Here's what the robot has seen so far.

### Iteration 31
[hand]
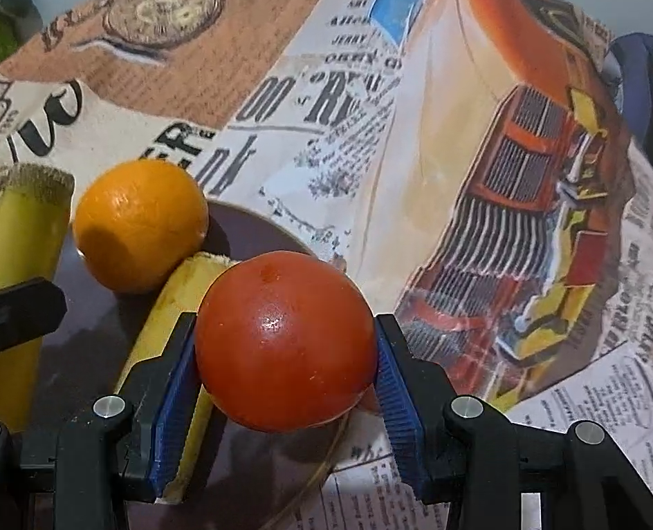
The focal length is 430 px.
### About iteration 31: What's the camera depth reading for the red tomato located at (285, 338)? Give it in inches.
~3.6 inches

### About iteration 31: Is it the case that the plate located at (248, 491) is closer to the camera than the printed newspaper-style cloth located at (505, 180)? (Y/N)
Y


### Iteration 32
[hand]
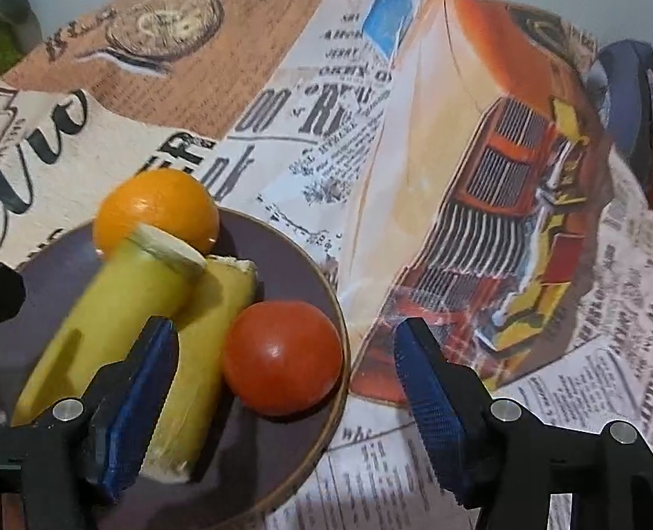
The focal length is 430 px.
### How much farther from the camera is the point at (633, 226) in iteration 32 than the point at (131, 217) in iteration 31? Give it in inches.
3.5 inches


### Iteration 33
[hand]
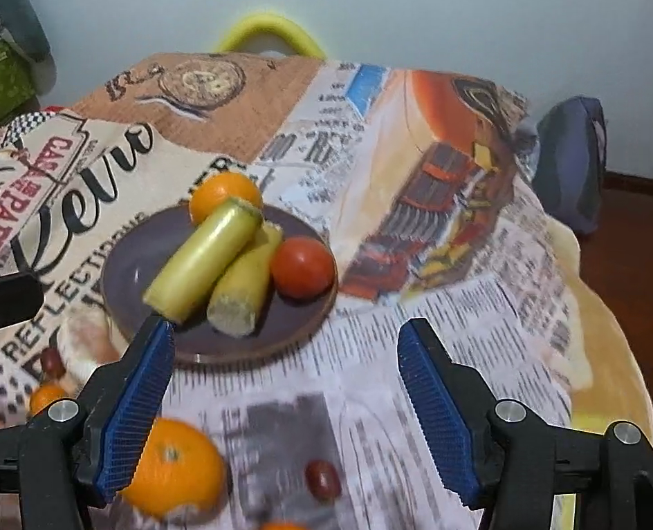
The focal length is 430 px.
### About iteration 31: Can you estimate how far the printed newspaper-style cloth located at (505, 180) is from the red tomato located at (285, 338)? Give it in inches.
~7.8 inches

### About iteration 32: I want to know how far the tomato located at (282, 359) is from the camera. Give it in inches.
~6.4 inches

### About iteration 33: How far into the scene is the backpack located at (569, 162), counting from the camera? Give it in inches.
~46.7 inches

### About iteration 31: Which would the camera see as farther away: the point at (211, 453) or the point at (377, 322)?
The point at (211, 453)

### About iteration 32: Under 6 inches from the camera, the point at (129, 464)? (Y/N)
Y

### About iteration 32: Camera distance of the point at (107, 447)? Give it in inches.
~2.6 inches

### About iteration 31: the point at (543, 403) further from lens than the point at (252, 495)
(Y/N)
Y

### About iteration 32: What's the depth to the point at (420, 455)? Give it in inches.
~6.7 inches

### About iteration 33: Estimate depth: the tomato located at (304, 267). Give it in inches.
~12.7 inches

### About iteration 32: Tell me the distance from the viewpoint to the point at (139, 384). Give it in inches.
~3.3 inches

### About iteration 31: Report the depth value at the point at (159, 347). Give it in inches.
~5.9 inches

